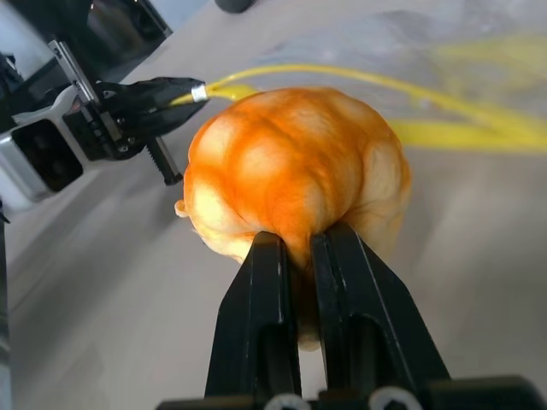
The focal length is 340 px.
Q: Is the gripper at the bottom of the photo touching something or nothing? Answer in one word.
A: Something
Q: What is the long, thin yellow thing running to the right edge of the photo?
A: It looks like a yellow cord or cable.
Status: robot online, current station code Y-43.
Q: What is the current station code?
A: The current station code is Y-43.
Q: Would you say the spot at 68,67 lies more than 9cm from where the camera is? Yes or no?
A: yes
Q: Need depth of the spot at 296,170 from the camera. Answer in a sentence.
A: The z-distance from the camera to the spot at 296,170 is 7.7cm.
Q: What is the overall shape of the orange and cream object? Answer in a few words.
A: Rounded and lumpy
